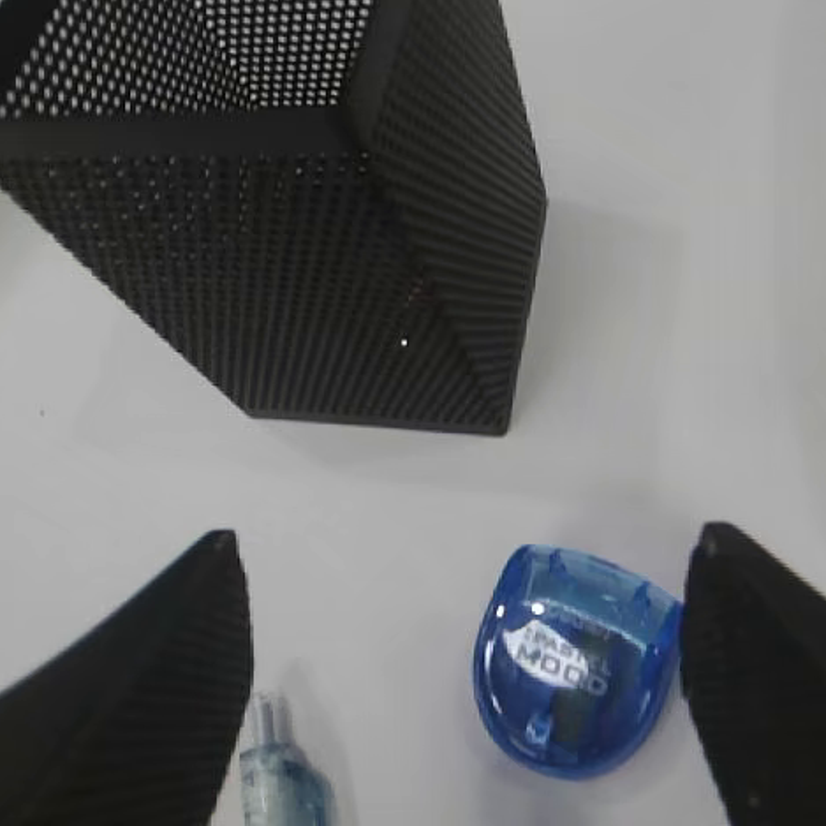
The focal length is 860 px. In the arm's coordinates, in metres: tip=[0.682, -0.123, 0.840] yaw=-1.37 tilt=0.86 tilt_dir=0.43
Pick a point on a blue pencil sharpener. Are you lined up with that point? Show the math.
Blue pencil sharpener: pixel (580, 684)
Spot straight below the gripper: (528, 606)
Error right in the image ≈ 0.009 m
Error up in the image ≈ -0.015 m
Image right, in the arm's axes = (cos(yaw), sin(yaw)) = (cos(-1.37), sin(-1.37)) = (0.199, -0.980)
Image up, in the arm's axes = (-sin(yaw), cos(yaw)) = (0.980, 0.199)
Move = error right * image right + error up * image up = 0.009 * (0.199, -0.980) + (-0.015) * (0.980, 0.199) = (-0.013, -0.012) m
Target = tip + move = (0.682, -0.123) + (-0.013, -0.012) = (0.669, -0.135) m
Distance to move = sqrt((-0.013)^2 + (-0.012)^2) = 0.018 m
Lined up (within 0.02 m)? 0.018 < 0.02, so yes
